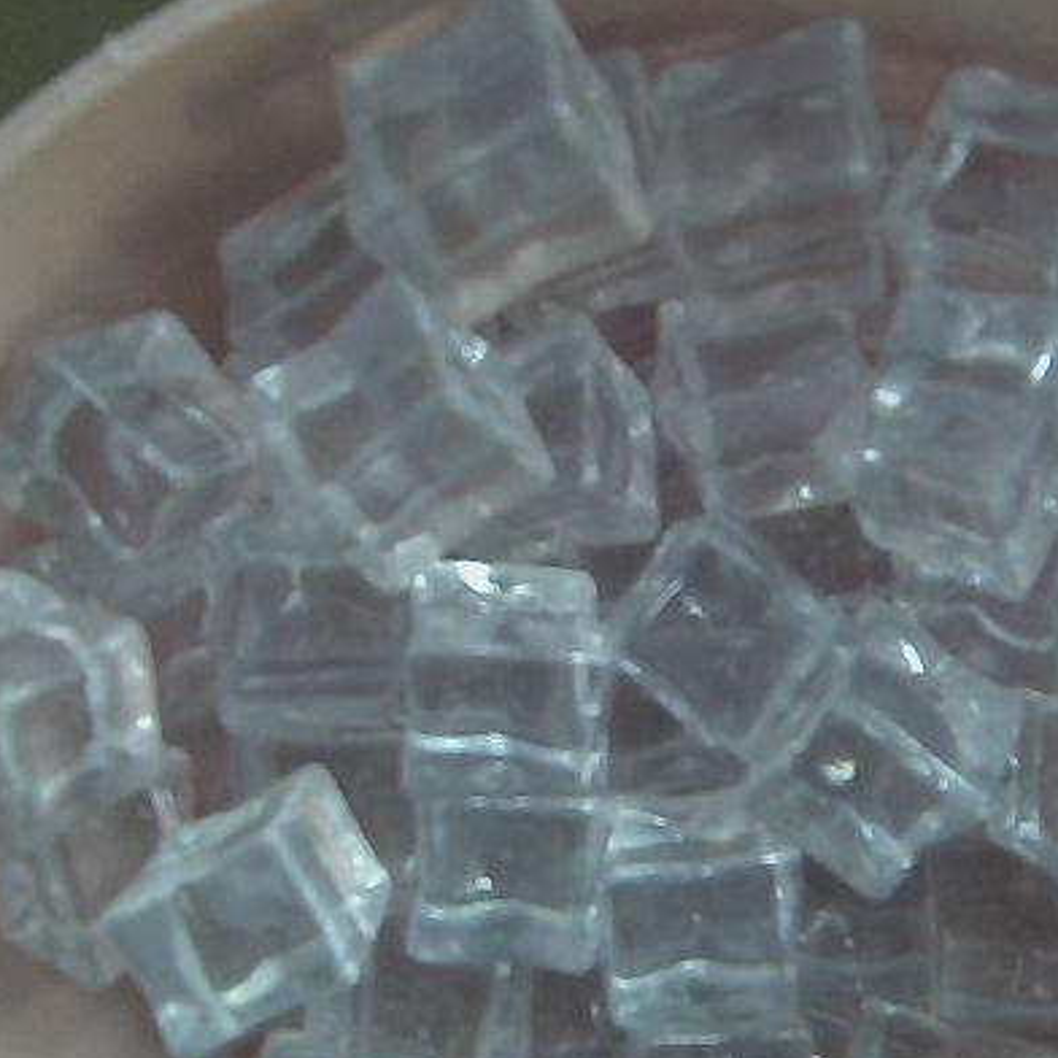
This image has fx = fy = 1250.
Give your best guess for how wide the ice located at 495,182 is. 0.029 m.
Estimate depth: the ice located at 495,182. 0.122 m.
